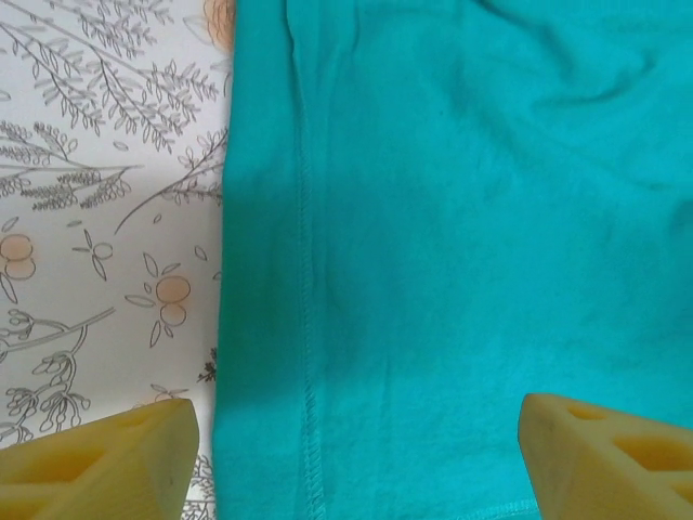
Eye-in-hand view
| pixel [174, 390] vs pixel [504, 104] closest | pixel [174, 390] |
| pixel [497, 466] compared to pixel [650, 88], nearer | pixel [497, 466] |
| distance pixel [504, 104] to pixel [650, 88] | 10.8 cm |
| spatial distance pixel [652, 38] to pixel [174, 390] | 33.3 cm |
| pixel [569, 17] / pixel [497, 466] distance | 24.9 cm |
